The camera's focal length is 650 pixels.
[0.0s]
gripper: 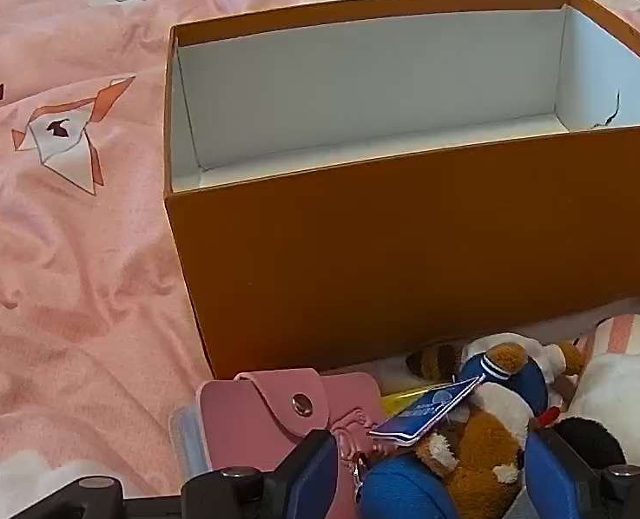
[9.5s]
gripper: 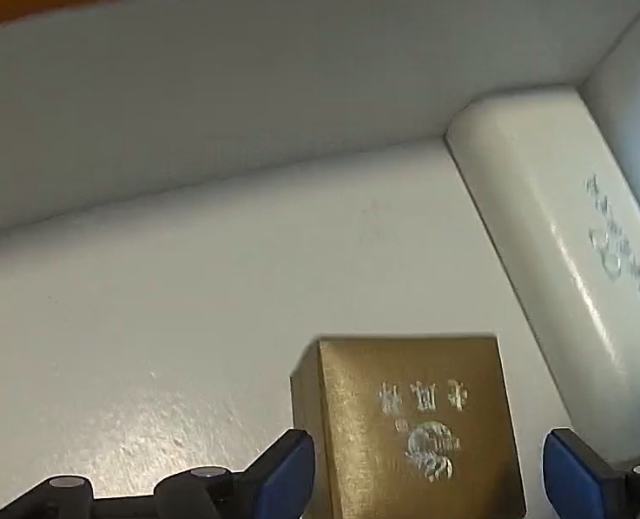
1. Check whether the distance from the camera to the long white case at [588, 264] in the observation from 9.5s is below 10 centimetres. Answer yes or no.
No.
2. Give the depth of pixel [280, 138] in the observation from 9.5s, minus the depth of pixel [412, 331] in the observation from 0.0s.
-10.7 centimetres.
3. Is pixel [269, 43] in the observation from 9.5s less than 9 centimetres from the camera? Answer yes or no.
No.
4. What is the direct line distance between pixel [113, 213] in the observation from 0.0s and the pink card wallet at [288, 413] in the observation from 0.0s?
20.5 centimetres.
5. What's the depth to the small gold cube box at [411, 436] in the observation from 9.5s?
14.6 centimetres.
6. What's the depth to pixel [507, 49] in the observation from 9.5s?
20.1 centimetres.
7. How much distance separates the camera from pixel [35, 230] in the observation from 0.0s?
37.0 centimetres.
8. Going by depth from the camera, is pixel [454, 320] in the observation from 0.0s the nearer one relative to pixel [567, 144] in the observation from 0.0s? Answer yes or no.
No.
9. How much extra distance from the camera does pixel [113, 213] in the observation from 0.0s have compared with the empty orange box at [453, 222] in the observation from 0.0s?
11.1 centimetres.
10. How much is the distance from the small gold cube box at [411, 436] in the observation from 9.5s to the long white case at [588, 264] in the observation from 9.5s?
10.0 centimetres.
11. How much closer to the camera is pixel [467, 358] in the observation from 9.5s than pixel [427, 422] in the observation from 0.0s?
5.4 centimetres.
